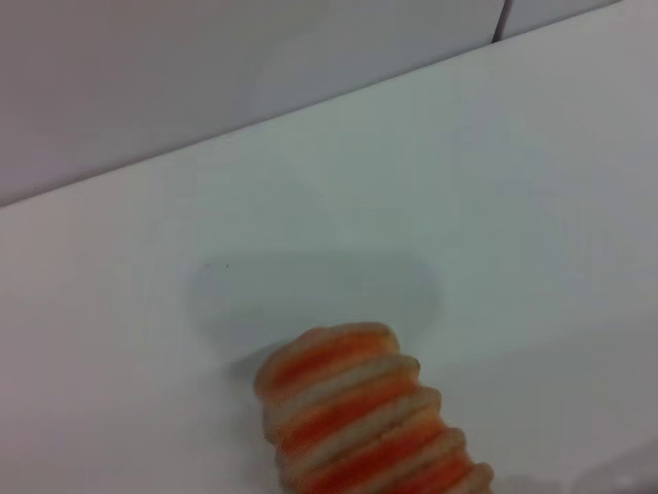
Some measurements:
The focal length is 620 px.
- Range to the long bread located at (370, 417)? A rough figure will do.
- It's about 0.20m away.
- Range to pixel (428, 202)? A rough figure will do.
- It's about 0.28m away.
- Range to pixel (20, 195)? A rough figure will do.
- It's about 0.28m away.
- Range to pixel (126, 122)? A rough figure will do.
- It's about 0.27m away.
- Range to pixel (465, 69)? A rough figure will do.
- It's about 0.32m away.
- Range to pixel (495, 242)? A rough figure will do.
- It's about 0.27m away.
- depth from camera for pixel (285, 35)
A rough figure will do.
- Estimated at 0.26m.
